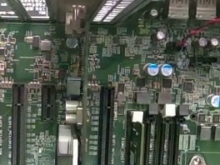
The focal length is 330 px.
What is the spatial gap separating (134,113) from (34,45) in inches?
3.26

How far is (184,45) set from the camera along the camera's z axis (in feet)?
0.738

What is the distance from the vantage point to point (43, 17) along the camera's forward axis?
0.703ft

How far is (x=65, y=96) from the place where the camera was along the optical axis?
23.0 cm

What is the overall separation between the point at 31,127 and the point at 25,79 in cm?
3.5

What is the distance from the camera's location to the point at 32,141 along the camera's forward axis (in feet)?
0.750

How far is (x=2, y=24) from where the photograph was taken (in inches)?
8.78

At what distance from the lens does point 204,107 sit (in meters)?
0.246

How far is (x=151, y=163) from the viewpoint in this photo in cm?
24.1

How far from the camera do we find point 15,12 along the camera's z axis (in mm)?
193

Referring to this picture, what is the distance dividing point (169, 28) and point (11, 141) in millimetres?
137

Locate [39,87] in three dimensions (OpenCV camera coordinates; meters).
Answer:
(-0.050, 0.004, 0.228)

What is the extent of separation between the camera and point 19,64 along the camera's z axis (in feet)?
0.740

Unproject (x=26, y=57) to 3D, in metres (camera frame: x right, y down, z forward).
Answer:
(-0.058, -0.017, 0.226)

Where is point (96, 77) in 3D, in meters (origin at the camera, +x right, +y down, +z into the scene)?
(-0.010, -0.004, 0.234)

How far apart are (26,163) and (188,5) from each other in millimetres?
153

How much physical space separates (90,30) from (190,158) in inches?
4.59

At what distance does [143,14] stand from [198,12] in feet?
0.116
